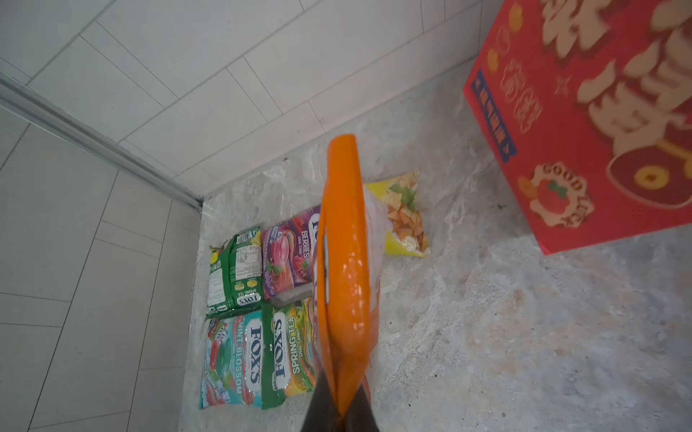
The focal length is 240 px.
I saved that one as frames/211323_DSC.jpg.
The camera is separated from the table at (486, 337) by 0.292 m.
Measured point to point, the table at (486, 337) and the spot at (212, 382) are 0.421 m apart.
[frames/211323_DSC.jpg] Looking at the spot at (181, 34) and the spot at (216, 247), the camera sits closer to the spot at (181, 34).
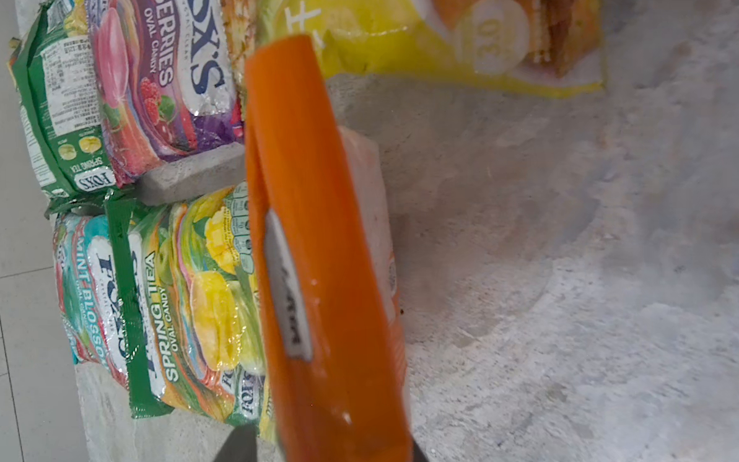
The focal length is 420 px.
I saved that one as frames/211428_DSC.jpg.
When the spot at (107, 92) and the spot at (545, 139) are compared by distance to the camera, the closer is the spot at (545, 139).
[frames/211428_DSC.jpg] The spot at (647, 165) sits 0.135 m from the camera.
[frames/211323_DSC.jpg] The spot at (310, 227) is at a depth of 0.440 m.
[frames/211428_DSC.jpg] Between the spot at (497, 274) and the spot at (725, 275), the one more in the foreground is the spot at (725, 275).
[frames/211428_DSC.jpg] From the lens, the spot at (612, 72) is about 0.135 m away.
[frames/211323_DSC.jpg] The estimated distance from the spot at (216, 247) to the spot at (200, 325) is 0.160 m.
